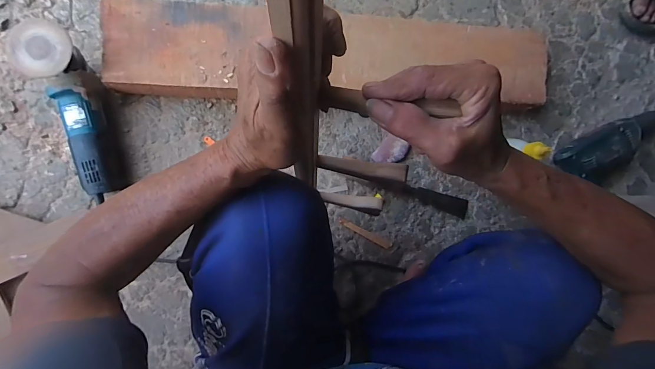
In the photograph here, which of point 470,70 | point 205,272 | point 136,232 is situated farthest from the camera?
point 205,272

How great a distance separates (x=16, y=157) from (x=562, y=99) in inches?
43.27

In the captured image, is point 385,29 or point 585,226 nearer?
point 585,226

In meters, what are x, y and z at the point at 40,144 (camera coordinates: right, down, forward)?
(-0.523, -0.072, 0.616)

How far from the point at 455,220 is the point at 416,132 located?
52.0cm

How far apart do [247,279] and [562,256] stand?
296mm

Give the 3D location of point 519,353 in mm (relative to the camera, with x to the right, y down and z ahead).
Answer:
(192, 168, 337)

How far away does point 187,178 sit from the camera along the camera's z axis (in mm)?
275

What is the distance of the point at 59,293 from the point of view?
27.0 cm

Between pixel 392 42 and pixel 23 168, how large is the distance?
70.3 cm

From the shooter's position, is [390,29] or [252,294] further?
[390,29]

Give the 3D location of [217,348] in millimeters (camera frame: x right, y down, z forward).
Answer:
(-113, 169, 348)

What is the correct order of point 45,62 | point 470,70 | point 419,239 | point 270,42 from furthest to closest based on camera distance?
1. point 419,239
2. point 45,62
3. point 470,70
4. point 270,42

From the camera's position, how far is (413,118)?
24.3 cm

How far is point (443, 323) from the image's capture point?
0.392 metres

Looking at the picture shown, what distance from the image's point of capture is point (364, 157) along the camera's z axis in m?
0.688

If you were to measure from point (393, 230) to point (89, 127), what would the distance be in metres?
0.582

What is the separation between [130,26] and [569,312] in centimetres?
72.5

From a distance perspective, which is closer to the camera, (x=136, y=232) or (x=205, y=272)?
(x=136, y=232)

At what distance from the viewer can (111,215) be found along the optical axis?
283 mm

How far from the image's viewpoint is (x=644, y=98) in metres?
0.788

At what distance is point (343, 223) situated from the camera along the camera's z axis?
0.679 m

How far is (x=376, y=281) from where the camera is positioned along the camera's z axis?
0.687 metres
